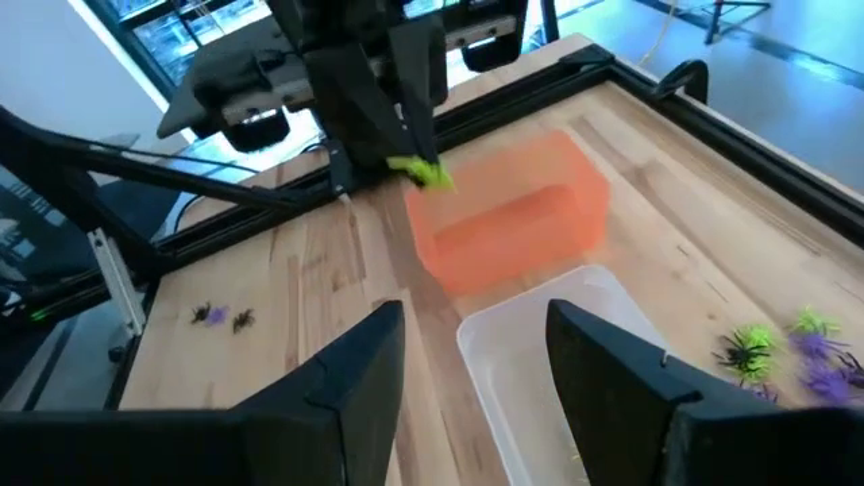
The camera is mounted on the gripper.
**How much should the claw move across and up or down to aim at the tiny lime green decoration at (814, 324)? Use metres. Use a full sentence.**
The end effector points straight at the tiny lime green decoration at (814, 324) after shifting 0.263 m right and 0.112 m down.

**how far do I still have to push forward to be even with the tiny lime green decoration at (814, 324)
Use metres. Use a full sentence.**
The approach-axis offset between the TCP and the tiny lime green decoration at (814, 324) is 0.181 m.

